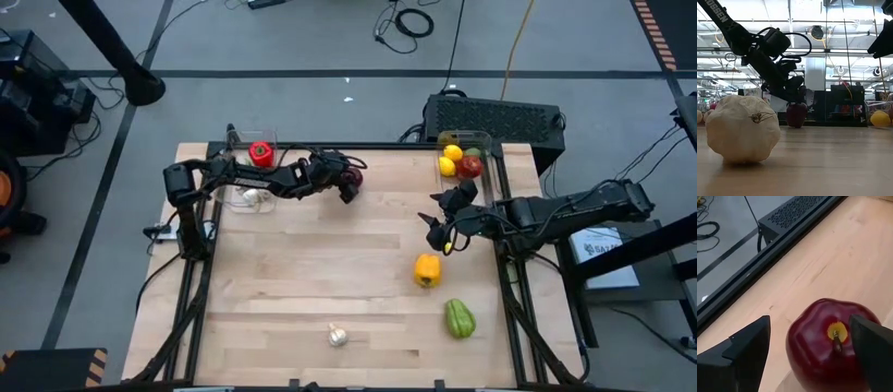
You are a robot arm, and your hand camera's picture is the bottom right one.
Which way and how far, horizontally and vertically, to line the fingers up with the stem at (837,338)?
right: 1.6 cm; down: 0.4 cm
Find the left/right offset of the dark red apple at (819,351) relative to the tips of the gripper.
right: 0.5 cm
What distance lies between the dark table rail at (727,294) and the tips of the gripper?
13.9 cm
